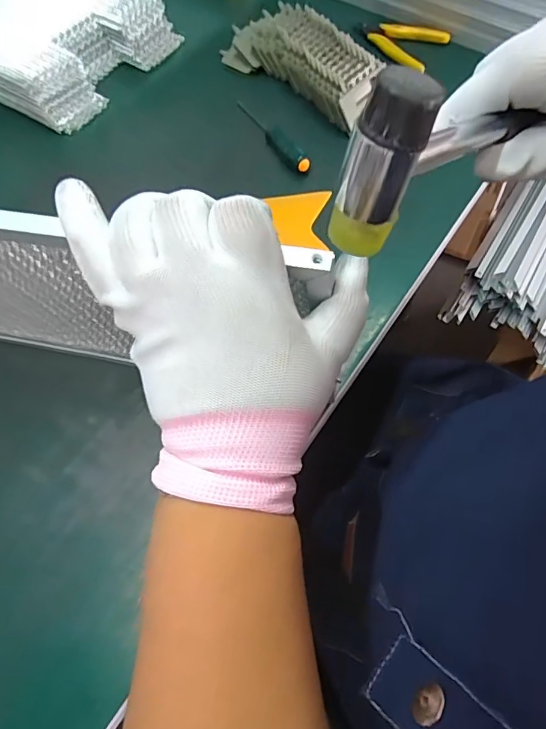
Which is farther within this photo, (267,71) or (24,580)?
(267,71)

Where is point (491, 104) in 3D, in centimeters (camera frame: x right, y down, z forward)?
(9.9, -11.6, 20.2)

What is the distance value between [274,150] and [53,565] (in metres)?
0.438

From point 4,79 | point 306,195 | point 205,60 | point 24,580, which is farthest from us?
point 205,60

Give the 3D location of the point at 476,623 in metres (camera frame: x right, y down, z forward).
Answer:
(0.079, 0.100, 0.170)

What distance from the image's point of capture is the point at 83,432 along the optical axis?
40.1cm

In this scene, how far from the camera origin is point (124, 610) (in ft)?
1.108

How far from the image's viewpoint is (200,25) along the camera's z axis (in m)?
0.642

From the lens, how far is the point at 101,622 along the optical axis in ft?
1.114

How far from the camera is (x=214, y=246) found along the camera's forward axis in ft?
0.624

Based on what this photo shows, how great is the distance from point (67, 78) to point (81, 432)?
15.68 inches

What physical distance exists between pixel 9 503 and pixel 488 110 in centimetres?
42.1

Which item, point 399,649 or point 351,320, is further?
point 351,320

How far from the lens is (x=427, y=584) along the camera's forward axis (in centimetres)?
20.1

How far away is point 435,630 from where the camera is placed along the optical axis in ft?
0.592

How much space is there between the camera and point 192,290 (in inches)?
7.54

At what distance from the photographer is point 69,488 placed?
38.4 centimetres

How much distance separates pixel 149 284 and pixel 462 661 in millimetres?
187

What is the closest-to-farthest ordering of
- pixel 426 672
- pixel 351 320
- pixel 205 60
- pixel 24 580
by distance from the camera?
pixel 426 672 → pixel 351 320 → pixel 24 580 → pixel 205 60

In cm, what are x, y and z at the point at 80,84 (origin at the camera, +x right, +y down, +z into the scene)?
(-20.8, -31.0, 55.9)

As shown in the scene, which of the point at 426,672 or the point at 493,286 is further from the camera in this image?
the point at 493,286

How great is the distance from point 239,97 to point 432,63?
257 millimetres

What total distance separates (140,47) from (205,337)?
559mm
